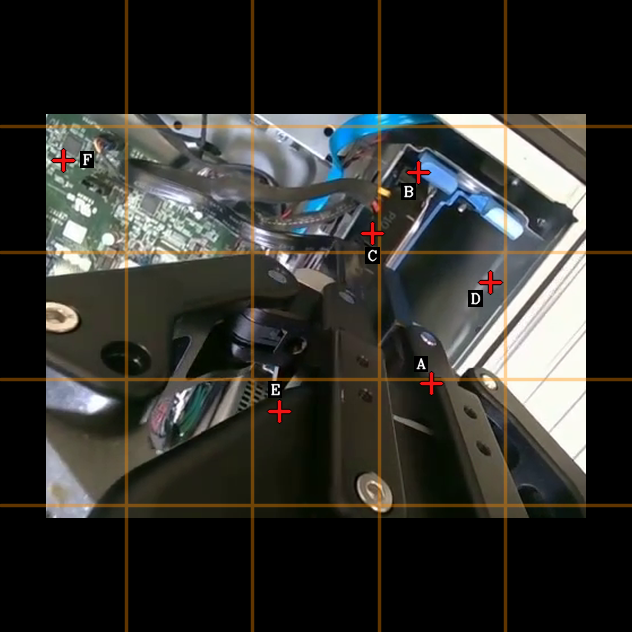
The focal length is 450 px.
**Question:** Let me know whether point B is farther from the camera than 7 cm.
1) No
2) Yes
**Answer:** 2

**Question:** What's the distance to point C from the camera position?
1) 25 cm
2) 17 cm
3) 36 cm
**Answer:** 2

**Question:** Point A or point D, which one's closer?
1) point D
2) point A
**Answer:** 2

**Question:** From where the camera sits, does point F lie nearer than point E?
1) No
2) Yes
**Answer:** 1

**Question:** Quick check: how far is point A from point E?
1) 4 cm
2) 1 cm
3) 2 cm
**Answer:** 1

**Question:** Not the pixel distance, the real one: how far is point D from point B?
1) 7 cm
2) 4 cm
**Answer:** 1

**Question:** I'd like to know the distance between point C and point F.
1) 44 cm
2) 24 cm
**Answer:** 2

